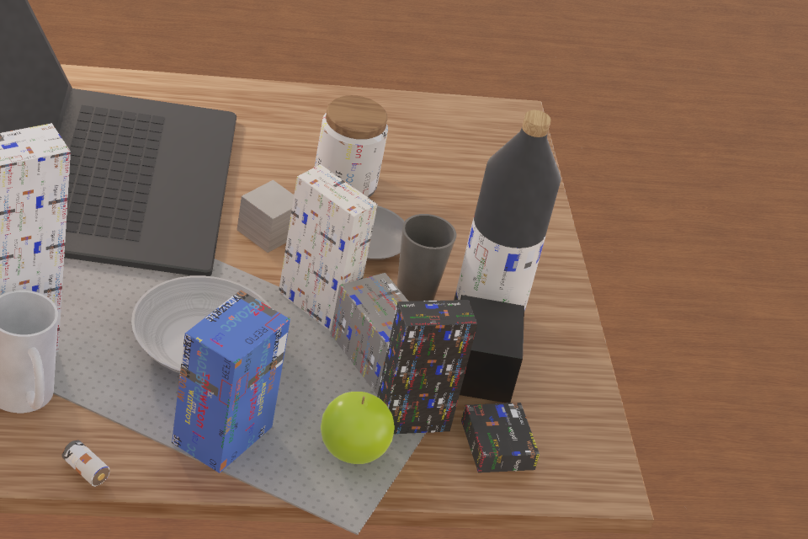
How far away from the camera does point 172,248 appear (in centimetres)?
226.7

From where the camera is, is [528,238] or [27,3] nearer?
[528,238]

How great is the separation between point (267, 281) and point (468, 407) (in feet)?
1.042

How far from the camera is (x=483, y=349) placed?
83.69 inches

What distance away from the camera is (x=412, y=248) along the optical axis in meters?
2.203

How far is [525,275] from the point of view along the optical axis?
2.190 meters

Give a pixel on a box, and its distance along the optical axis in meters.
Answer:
(494,350), 2.128 meters

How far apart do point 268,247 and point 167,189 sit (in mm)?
158

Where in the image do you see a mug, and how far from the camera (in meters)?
[27,350], 1.974 meters

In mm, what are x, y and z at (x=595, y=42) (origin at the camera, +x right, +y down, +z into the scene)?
(458, -542, 4410)

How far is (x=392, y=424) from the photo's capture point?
6.687 feet

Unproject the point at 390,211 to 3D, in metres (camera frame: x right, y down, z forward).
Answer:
(-0.017, -0.074, 2.383)

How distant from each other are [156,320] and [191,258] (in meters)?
0.124

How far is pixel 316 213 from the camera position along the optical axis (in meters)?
2.145

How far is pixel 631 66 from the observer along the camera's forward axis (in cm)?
435.7

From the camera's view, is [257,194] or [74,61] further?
[74,61]

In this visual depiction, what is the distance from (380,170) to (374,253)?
13.6 centimetres

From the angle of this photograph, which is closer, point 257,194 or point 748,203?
point 257,194

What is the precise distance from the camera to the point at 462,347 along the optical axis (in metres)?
2.033
